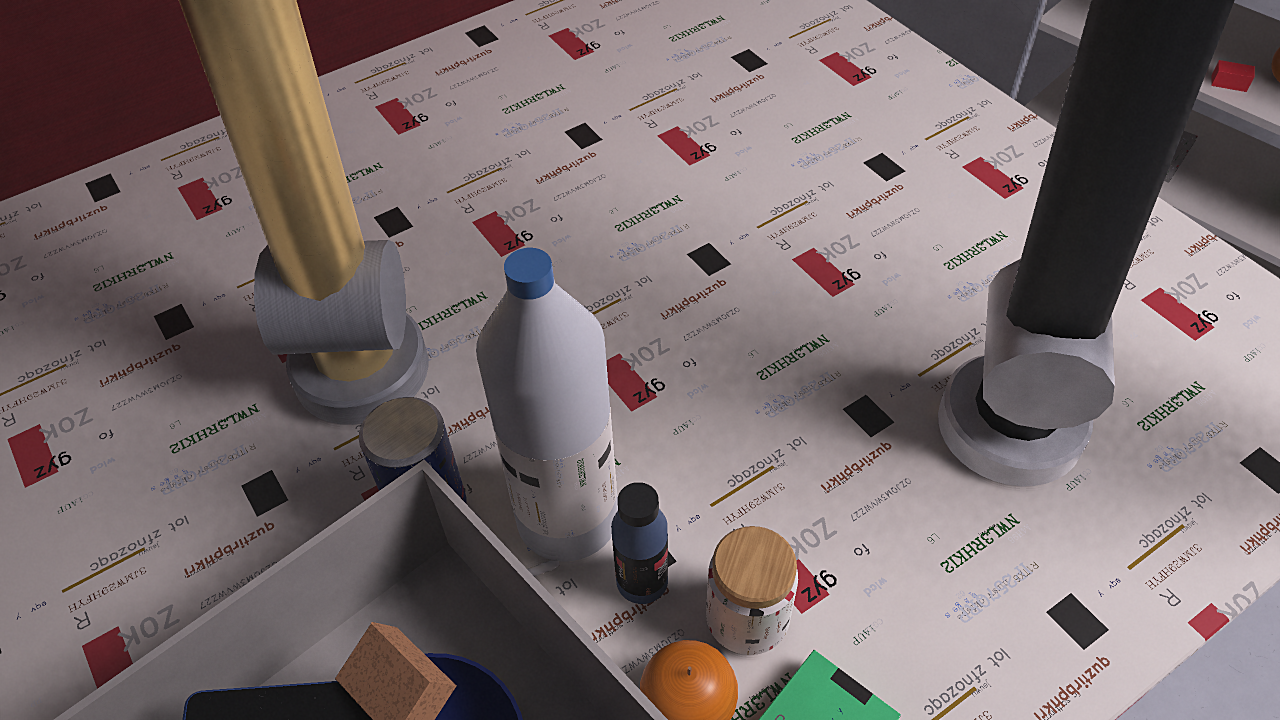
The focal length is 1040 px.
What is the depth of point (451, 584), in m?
0.85
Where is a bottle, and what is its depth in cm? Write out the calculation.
Pixel: (640, 544)
Endpoints: (612, 543), (667, 543)
Size in pixels = 667 − 612 = 55 px
Physical size ≈ 4.1 cm
Depth = focal length × physical size ÷ size in pixels = 1040 × 4.1 ÷ 55 = 77.5 cm
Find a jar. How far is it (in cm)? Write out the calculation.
Pixel: (751, 590)
Endpoints: (707, 587), (795, 593)
Size in pixels = √((795 − 707)² + (593 − 587)²) = 88 px
Physical size ≈ 6.4 cm
Depth = focal length × physical size ÷ size in pixels = 1040 × 6.4 ÷ 88 = 75.6 cm
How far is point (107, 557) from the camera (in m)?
0.88
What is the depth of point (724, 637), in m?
0.80
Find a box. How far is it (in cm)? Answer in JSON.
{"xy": [393, 677], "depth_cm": 68.3}
